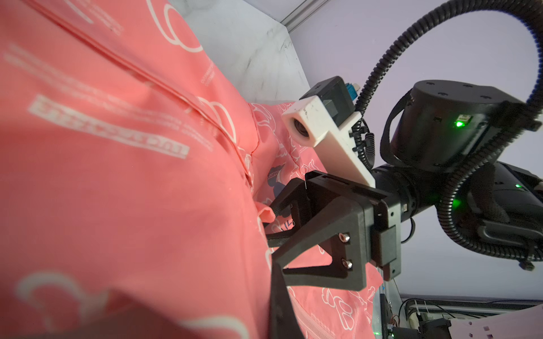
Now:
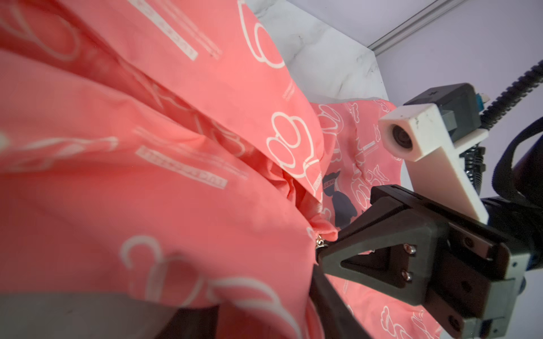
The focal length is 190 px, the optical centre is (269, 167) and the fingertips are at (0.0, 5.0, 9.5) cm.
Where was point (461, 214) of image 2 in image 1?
[360, 184]
